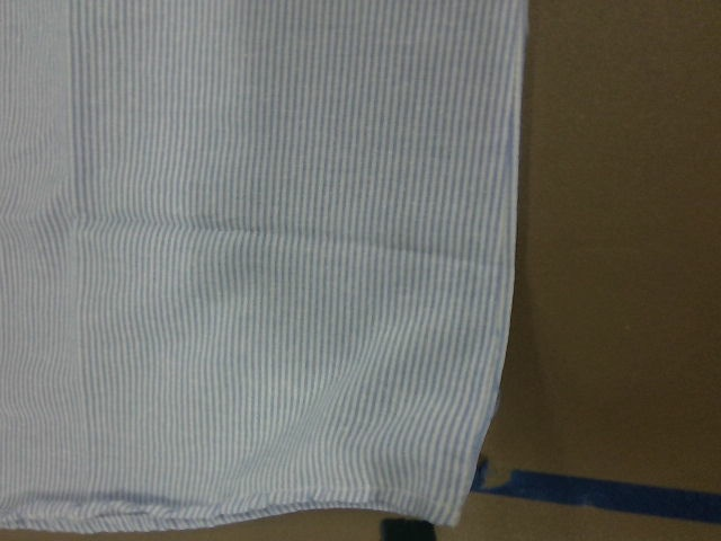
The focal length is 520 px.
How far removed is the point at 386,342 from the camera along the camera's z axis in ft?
0.578

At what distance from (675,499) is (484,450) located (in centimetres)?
6.0

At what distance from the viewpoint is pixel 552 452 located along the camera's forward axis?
0.558 feet

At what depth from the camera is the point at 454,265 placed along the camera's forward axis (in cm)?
17.0

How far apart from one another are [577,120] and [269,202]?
10.2cm

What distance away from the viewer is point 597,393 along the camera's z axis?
0.165m

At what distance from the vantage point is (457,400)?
6.76 inches

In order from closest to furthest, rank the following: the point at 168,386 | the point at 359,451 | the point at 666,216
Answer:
1. the point at 666,216
2. the point at 359,451
3. the point at 168,386

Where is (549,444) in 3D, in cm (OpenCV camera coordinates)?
(6.1, 5.7, 17.0)

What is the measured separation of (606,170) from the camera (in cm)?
15.8

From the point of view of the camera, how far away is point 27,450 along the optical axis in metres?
0.217

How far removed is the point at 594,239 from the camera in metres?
0.160

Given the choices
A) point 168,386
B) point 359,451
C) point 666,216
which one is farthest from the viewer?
point 168,386

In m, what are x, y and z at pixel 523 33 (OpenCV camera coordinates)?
(0.049, -0.071, 0.158)

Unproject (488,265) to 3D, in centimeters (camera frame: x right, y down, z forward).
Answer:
(4.1, -0.1, 16.7)

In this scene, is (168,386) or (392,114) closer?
(392,114)

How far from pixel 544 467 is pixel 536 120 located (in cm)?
11.2

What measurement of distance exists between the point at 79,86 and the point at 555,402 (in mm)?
201

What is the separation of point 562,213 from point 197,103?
12.9 centimetres

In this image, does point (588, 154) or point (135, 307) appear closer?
point (588, 154)

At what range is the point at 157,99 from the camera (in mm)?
187

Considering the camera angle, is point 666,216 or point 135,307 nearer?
point 666,216

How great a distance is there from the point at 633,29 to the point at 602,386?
0.354ft
